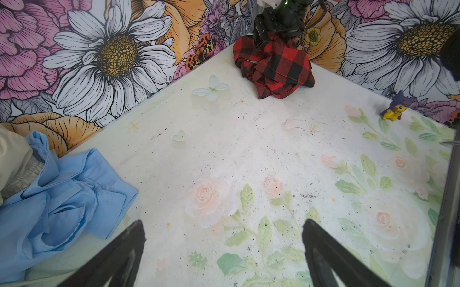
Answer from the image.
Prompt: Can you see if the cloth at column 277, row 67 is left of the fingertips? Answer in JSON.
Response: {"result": false}

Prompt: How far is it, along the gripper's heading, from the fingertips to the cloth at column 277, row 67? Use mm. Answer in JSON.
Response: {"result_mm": 416}

